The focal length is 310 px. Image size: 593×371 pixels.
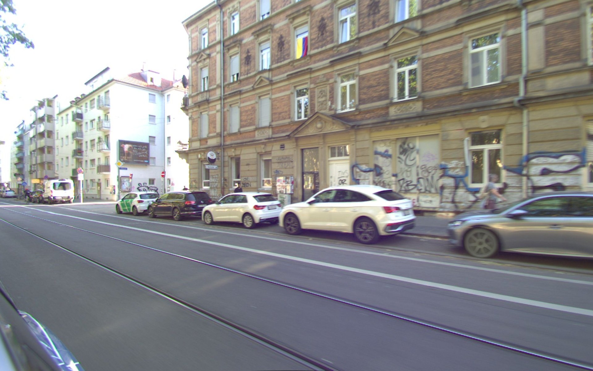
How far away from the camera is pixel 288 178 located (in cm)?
1860

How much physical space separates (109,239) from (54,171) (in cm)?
5994

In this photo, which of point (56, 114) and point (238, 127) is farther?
point (56, 114)

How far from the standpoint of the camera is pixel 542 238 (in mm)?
6279

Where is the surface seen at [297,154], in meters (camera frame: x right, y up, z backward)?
(0.37, 1.74, -18.64)

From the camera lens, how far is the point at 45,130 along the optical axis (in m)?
55.2

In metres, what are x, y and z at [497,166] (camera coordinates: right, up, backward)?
(10.14, 0.87, -15.19)

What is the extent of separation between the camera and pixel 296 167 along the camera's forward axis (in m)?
18.6

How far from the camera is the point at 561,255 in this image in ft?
20.2

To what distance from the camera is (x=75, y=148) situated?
155 feet

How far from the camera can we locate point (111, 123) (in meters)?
38.3

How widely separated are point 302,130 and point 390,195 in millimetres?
10218

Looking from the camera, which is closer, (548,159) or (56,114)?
(548,159)

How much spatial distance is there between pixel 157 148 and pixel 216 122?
21317 millimetres

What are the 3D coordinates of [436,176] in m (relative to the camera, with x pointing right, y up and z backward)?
(6.46, 0.34, -13.78)

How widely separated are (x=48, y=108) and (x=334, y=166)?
66.7 m

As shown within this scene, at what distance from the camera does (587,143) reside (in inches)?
407

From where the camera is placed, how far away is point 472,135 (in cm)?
1293

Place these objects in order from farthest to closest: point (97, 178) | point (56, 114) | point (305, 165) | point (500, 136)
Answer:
point (56, 114) → point (97, 178) → point (305, 165) → point (500, 136)

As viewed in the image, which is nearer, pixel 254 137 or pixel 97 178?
pixel 254 137

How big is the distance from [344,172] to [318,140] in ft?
7.97

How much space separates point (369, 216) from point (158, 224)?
10475mm

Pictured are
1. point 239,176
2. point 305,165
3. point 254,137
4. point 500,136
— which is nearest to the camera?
point 500,136
